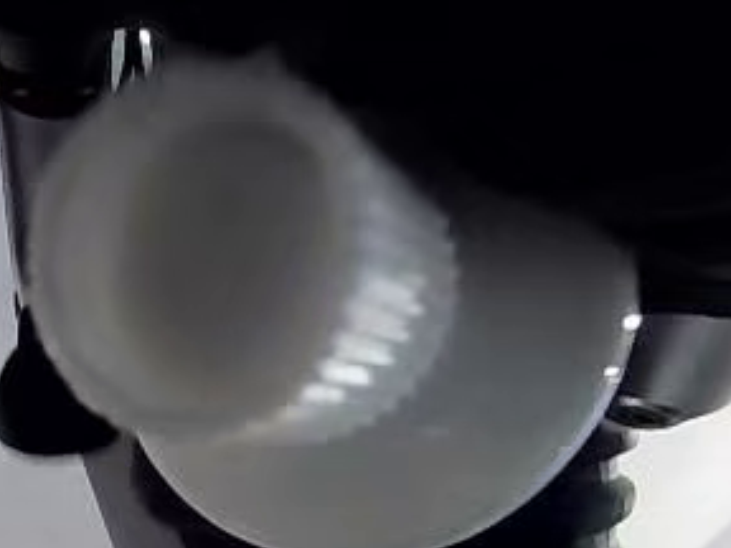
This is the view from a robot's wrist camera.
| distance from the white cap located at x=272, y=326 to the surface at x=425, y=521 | 0.032 metres |
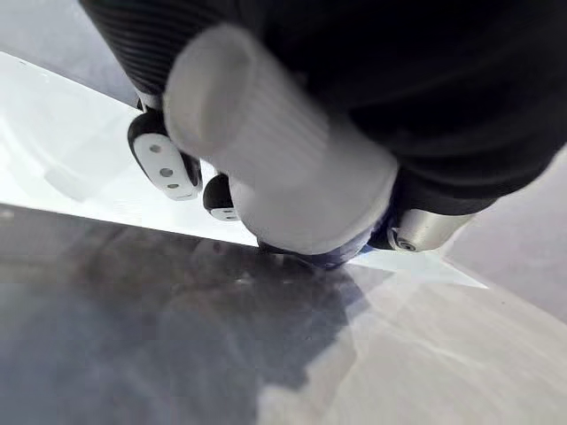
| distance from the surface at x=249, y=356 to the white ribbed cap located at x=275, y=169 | 0.045 metres |
